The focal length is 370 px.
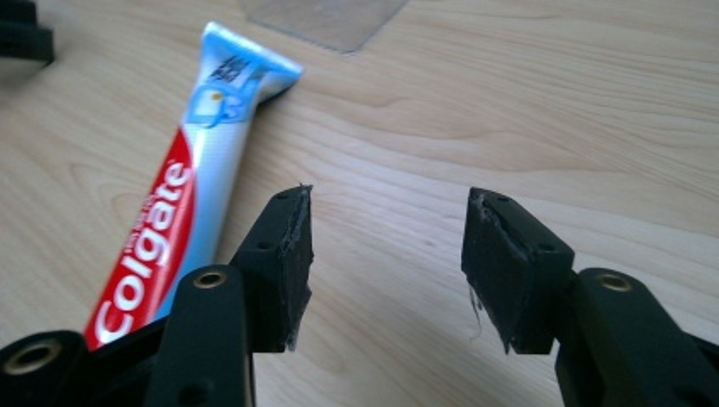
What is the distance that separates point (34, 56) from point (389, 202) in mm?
281

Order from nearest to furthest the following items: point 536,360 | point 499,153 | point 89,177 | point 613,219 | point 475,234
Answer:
point 475,234 → point 536,360 → point 613,219 → point 499,153 → point 89,177

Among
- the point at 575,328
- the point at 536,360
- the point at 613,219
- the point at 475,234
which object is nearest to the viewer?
the point at 575,328

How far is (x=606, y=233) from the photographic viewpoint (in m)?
0.151

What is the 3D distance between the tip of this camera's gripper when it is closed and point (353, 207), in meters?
0.063

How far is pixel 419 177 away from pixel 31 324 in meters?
0.193

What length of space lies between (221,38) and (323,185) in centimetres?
10.7

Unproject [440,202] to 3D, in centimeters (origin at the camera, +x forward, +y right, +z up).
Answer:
(16.9, 3.7, 0.0)

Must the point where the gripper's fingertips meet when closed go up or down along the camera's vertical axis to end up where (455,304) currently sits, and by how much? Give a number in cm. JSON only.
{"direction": "down", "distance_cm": 3.4}

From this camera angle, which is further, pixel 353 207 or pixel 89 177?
pixel 89 177

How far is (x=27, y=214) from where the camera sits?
20.2 cm

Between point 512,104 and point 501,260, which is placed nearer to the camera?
point 501,260

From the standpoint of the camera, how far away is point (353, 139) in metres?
0.194

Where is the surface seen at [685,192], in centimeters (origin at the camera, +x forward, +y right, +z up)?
(15.4, 13.8, 0.5)

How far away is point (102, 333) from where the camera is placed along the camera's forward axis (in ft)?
0.422

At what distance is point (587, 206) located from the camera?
0.157m

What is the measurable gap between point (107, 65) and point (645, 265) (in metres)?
0.341

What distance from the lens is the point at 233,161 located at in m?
0.165

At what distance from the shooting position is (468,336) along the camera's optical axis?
0.139 metres

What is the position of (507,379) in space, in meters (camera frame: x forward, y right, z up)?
(0.131, 0.053, -0.063)

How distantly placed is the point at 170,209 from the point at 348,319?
8.2 cm

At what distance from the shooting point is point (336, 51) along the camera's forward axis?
0.760ft

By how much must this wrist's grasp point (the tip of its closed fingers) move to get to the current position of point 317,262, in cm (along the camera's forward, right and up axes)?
(5.1, -2.7, -1.9)

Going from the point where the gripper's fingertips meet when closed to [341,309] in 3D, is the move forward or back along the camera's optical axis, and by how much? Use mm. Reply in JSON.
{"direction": "forward", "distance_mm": 39}

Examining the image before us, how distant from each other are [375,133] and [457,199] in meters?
0.057

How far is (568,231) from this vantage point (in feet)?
0.502
